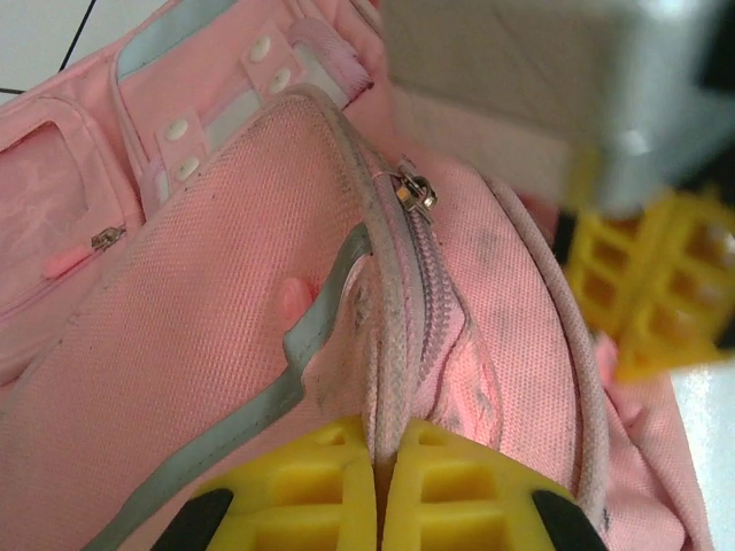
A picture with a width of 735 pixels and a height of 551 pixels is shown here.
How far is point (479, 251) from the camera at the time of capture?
0.12 meters

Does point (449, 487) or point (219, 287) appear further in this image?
point (219, 287)

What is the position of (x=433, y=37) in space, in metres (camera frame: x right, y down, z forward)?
(0.009, -0.032, 0.061)

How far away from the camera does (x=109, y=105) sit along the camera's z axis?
260mm

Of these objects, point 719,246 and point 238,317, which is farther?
point 238,317

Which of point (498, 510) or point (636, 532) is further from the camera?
point (636, 532)

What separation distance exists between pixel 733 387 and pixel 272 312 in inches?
8.88

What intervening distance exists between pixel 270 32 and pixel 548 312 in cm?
21.1

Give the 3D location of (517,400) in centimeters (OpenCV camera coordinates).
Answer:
(3.7, 2.9, 10.9)

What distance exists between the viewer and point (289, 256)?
0.14m

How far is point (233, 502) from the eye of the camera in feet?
0.20

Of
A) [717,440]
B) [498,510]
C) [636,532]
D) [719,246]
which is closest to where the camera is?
[498,510]

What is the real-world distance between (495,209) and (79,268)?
21.3cm

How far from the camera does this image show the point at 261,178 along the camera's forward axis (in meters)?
0.15

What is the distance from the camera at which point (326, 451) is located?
2.99 inches

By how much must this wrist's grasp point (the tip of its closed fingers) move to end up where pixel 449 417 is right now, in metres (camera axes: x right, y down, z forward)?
(0.018, -0.003, 0.008)

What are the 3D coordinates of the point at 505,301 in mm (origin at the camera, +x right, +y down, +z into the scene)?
(37, 6, 118)

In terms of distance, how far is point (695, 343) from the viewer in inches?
4.34

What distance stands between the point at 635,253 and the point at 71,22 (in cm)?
44.1

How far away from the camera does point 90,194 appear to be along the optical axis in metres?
0.25

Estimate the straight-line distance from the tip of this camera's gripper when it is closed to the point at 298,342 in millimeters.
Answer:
41

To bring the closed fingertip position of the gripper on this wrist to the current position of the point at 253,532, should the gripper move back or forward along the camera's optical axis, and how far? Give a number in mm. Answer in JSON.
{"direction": "back", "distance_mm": 36}

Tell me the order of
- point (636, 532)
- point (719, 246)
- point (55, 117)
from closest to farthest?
point (719, 246) → point (636, 532) → point (55, 117)

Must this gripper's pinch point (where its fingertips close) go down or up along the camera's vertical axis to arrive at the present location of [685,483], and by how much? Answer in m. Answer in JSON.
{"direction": "down", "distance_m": 0.029}

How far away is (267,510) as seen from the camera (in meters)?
0.06

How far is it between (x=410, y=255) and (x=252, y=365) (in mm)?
65

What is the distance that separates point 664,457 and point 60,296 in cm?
27.0
